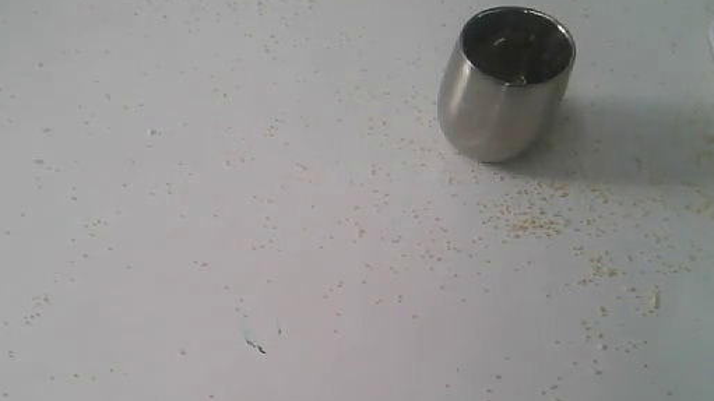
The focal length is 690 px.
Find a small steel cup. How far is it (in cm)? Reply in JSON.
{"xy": [509, 66], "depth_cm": 44.8}
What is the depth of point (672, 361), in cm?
38.8
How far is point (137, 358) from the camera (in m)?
0.398
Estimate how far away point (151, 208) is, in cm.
45.1
